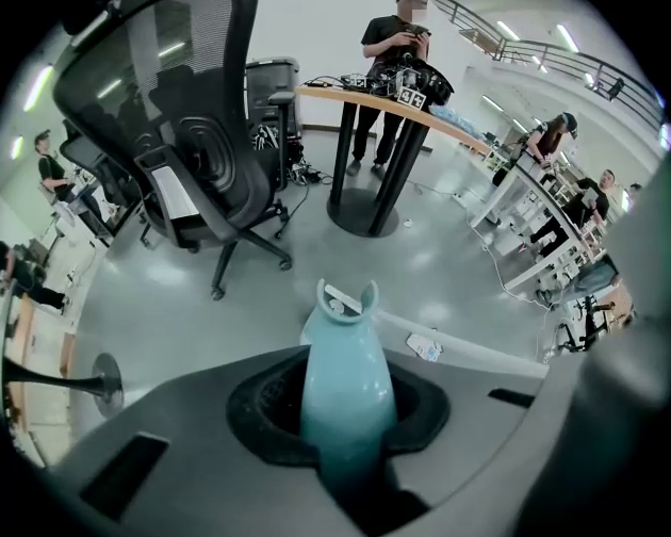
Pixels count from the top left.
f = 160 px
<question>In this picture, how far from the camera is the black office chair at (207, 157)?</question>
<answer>32.5 cm</answer>
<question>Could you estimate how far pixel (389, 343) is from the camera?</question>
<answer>74.1 cm</answer>
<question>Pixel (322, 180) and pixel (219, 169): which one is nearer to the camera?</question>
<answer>Pixel (219, 169)</answer>
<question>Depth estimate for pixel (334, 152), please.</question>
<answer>180.0 cm</answer>
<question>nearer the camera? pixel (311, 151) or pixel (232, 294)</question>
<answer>Pixel (232, 294)</answer>
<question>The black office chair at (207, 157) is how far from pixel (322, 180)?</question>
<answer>120.2 cm</answer>
